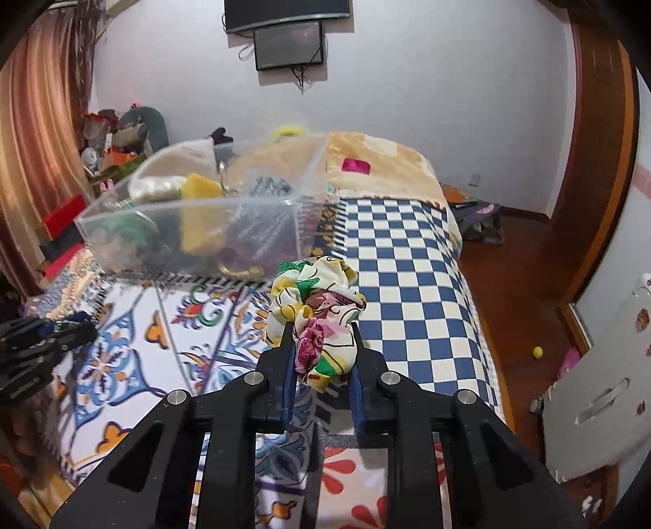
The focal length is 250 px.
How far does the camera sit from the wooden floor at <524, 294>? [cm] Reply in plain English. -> Roughly 96.3 cm.
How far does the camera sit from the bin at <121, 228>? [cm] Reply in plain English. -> Roughly 16.9 cm.
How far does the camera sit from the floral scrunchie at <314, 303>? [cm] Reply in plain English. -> Roughly 11.6 cm.
